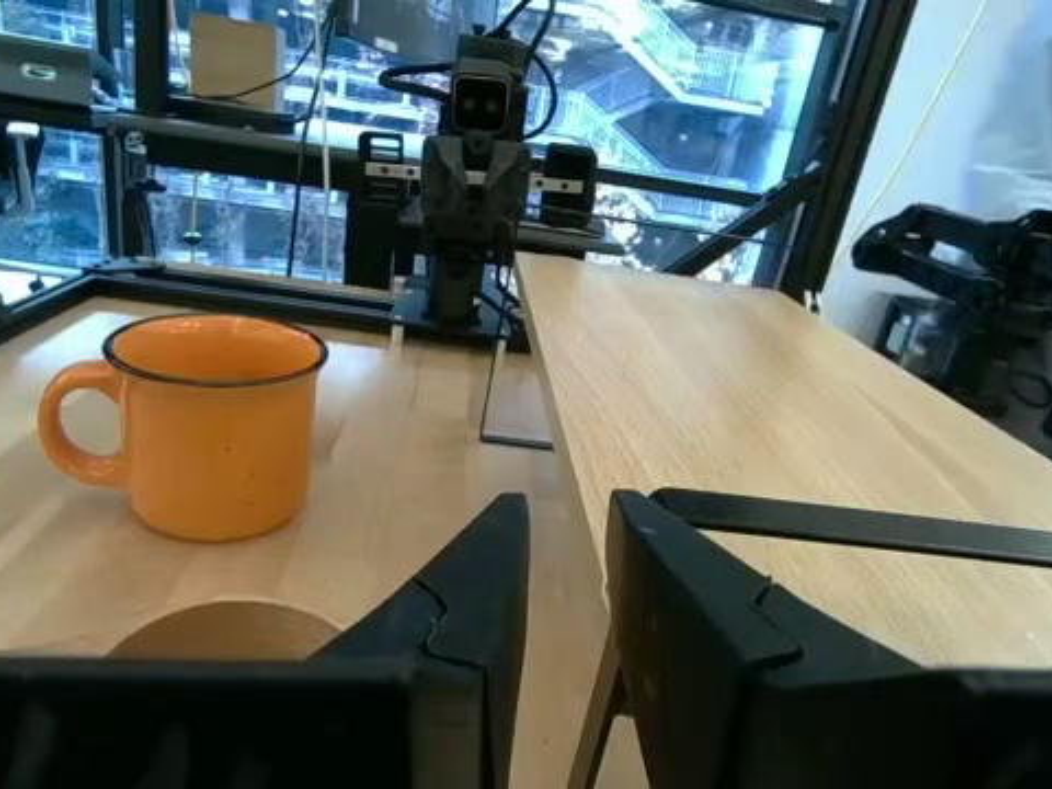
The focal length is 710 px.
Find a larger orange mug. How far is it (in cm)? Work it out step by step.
Position in the image: (215, 428)
Endpoints: (40, 403), (309, 441)
Size in the image = √((309 − 40)² + (441 − 403)²) = 272 px
True size ≈ 13.9 cm
Distance from the camera = focal length × true size ÷ size in the image = 710 × 13.9 ÷ 272 = 36.3 cm
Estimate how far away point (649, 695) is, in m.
0.087
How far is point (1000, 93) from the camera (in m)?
1.949
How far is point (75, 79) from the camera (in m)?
1.222
